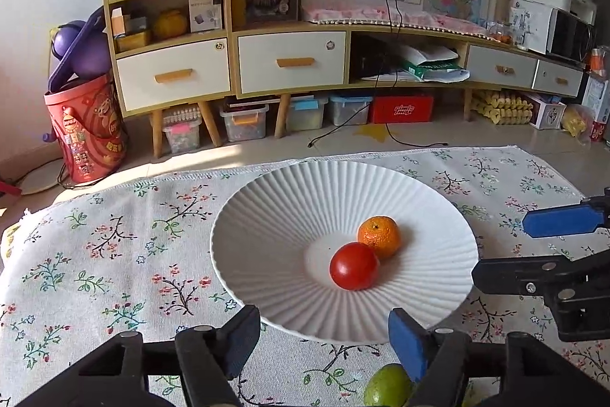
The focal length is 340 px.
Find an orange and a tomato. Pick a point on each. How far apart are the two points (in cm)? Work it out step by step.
Orange: pixel (378, 236), depth ~ 26.5 cm
Tomato: pixel (354, 266), depth ~ 24.0 cm
Gap across the image ~ 3.0 cm
Depth gap = 26.5 - 24.0 = 2.5 cm
Straight-line distance = sqrt(gap across the image**2 + depth gap**2) = sqrt(3.0**2 + 2.5**2) = 3.9 cm
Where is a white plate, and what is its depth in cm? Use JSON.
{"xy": [266, 216], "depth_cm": 28.5}
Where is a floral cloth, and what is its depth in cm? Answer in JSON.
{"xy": [105, 252], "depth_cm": 27.3}
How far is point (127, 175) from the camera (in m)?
0.982
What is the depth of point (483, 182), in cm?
40.6
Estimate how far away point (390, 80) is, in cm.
113.3
